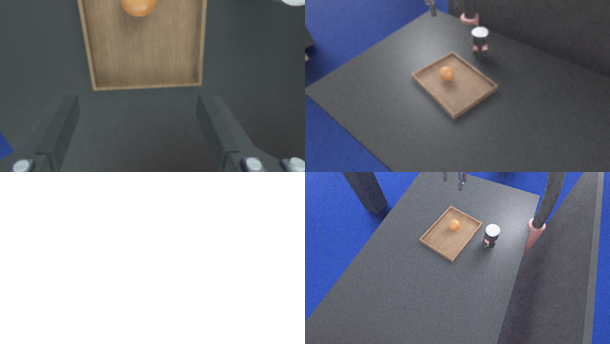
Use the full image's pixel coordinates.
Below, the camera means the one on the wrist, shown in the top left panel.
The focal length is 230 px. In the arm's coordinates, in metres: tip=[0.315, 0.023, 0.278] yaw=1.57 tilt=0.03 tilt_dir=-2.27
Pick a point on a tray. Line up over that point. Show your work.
Tray: at (150, 37)
Where the gripper would land: (141, 12)
Error right in the image ≈ 0.015 m
Error up in the image ≈ -0.054 m
Image right, in the arm's axes = (cos(yaw), sin(yaw)) = (cos(1.57), sin(1.57)) = (0.001, 1.000)
Image up, in the arm's axes = (-sin(yaw), cos(yaw)) = (-1.000, 0.001)
Move = error right · image right + error up · image up = 0.015 · (0.001, 1.000) + (-0.054) · (-1.000, 0.001) = (0.054, 0.015) m
Target = tip + move = (0.315, 0.023) + (0.054, 0.015) = (0.369, 0.038) m
Length of the move = √(0.054² + 0.015²) = 0.056 m
Lined up already (within 0.02 m)? 0.056 ≥ 0.02, so no
